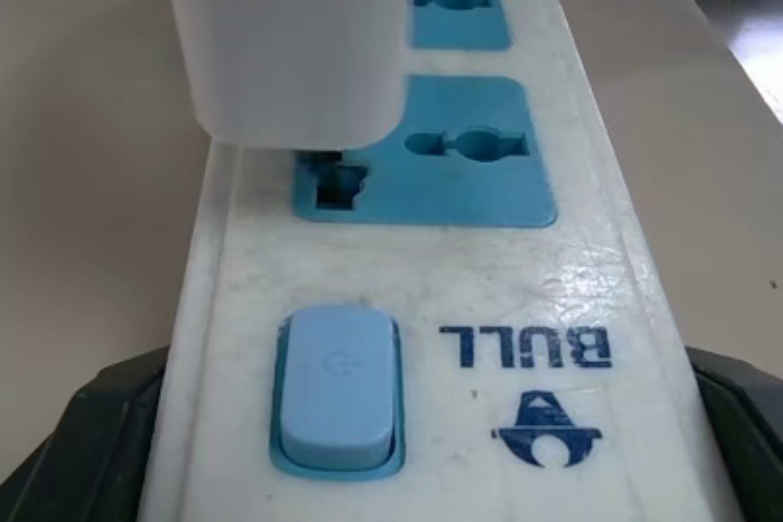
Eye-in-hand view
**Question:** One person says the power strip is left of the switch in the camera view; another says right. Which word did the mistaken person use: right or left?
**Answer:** left

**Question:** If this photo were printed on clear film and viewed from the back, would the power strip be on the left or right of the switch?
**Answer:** left

